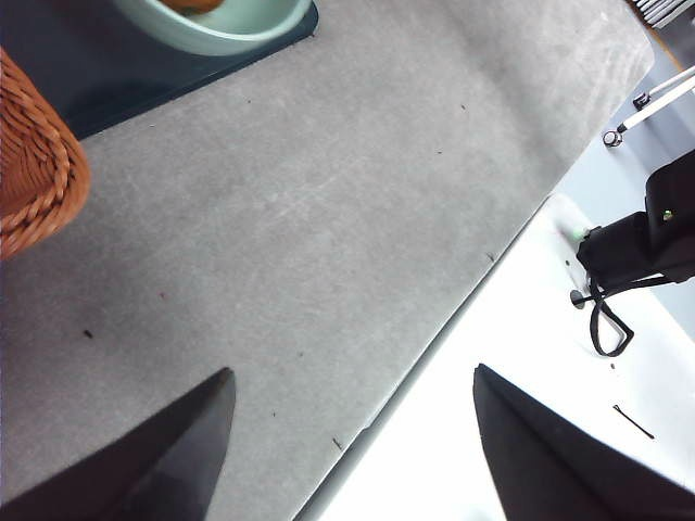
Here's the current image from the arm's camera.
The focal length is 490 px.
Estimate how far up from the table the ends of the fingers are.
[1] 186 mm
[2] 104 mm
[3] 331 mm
1
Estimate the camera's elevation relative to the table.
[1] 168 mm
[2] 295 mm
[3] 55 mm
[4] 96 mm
2
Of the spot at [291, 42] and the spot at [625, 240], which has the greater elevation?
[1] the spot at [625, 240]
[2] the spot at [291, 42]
1
